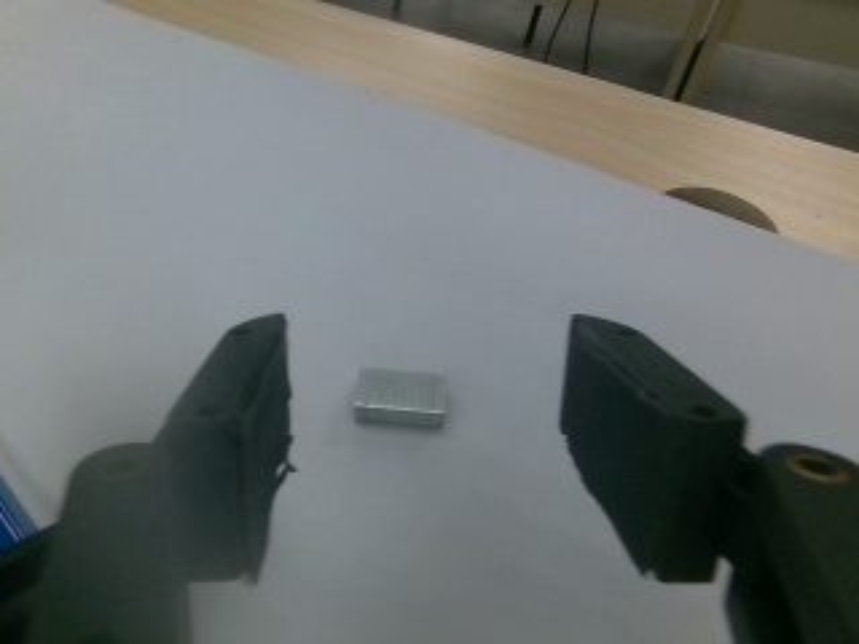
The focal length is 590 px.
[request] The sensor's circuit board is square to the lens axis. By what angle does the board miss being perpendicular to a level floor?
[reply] 52 deg
